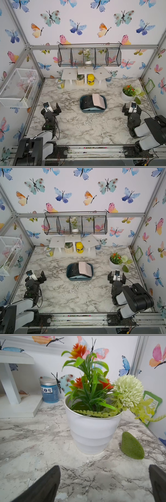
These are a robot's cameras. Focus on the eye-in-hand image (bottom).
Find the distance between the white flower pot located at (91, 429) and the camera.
~0.167 m
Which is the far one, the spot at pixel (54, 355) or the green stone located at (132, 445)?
the spot at pixel (54, 355)
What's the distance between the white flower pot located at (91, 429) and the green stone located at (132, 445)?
~0.127 m
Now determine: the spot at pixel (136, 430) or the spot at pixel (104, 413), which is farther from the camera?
the spot at pixel (136, 430)
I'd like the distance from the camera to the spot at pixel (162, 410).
~0.306 m
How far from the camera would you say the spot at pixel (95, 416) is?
~0.157 m
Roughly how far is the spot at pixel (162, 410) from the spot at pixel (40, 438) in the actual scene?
~0.427 m
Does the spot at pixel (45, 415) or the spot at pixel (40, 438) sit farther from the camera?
the spot at pixel (45, 415)
